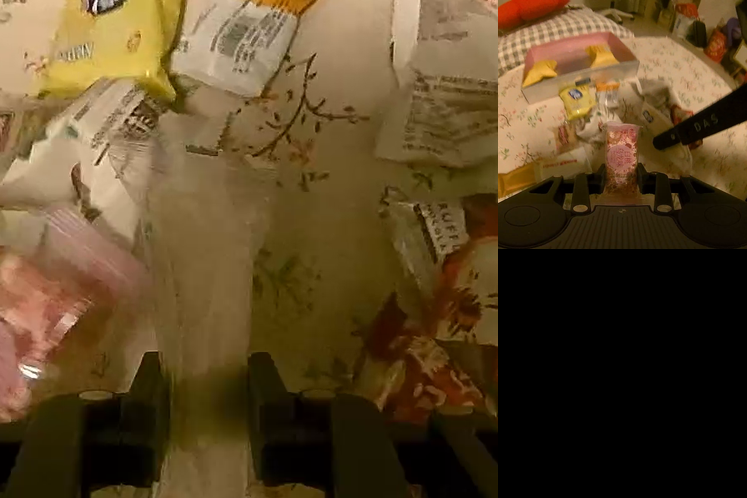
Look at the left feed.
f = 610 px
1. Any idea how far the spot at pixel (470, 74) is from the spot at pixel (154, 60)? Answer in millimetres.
119 mm
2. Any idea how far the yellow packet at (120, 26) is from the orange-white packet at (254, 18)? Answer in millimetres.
54 mm
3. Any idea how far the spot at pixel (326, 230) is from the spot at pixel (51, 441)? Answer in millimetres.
151 mm
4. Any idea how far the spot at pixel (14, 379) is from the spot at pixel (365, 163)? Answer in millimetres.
137 mm
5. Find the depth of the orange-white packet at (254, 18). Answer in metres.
0.230 m
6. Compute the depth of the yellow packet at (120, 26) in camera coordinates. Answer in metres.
0.233 m
